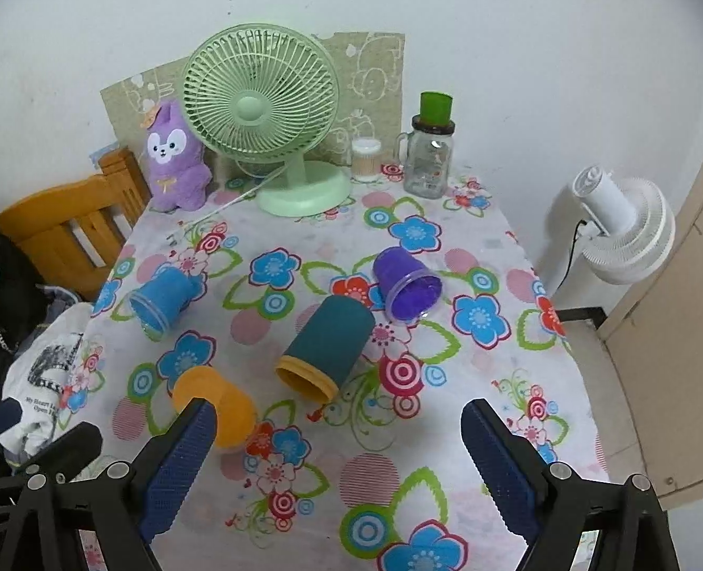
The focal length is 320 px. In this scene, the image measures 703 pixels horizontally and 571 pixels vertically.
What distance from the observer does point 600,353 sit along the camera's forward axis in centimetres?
113.6

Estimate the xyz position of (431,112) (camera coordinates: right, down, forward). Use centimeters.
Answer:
(12.8, -27.7, 45.4)

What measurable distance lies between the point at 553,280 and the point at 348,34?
0.778 meters

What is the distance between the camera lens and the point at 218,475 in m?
0.269

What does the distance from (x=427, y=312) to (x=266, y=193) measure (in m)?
0.353

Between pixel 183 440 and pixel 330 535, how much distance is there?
0.241 metres

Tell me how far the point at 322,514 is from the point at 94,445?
223 millimetres

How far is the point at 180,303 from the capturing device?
0.391 metres

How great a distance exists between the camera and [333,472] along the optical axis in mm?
276

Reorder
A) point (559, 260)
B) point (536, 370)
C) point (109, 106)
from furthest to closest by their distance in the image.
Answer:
1. point (559, 260)
2. point (109, 106)
3. point (536, 370)

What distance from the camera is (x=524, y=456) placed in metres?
0.072

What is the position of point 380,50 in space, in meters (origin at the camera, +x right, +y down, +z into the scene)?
(0.057, -0.429, 0.476)

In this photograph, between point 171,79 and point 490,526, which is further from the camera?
point 171,79

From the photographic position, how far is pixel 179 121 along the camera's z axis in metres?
0.482

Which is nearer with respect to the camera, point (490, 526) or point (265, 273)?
point (490, 526)

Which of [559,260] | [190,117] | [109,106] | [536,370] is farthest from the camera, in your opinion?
[559,260]

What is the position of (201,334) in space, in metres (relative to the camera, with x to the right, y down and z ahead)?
(-0.194, 0.062, 0.384)

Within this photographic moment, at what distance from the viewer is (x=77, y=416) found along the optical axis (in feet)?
0.967

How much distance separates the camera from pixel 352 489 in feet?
0.869

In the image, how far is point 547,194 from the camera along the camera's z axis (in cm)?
72.7

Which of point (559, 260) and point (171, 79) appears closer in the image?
point (171, 79)

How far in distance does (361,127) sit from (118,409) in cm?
63.2

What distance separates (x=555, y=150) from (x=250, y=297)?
0.752 metres
